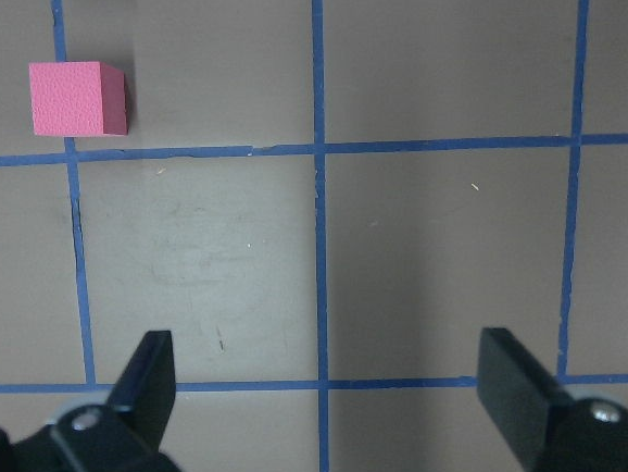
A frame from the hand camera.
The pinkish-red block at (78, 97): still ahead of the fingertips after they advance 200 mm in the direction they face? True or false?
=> True
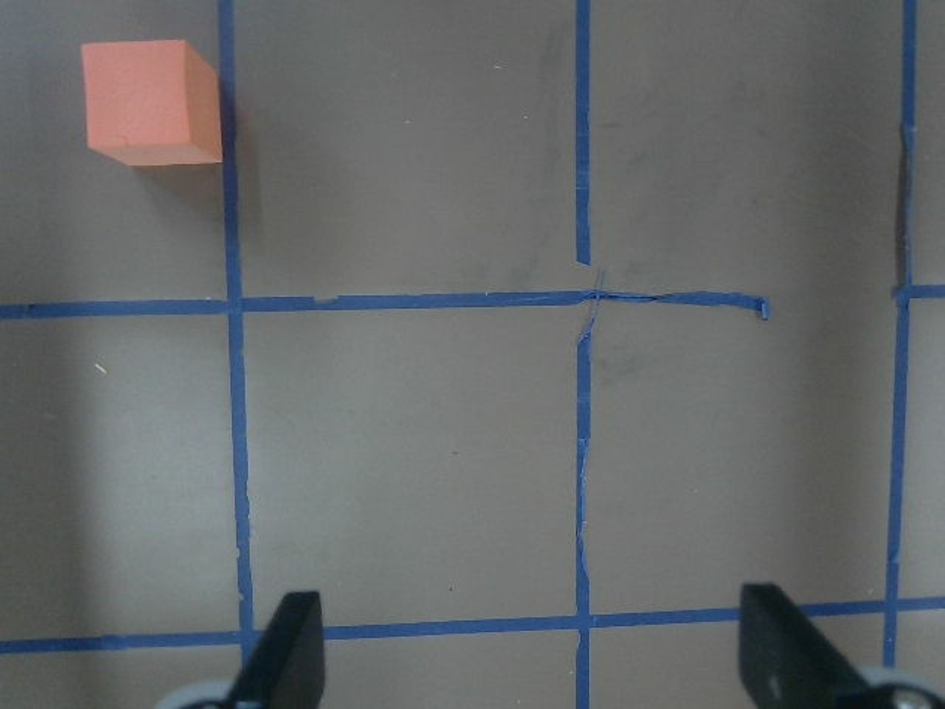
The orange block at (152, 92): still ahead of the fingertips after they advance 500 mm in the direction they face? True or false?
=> False
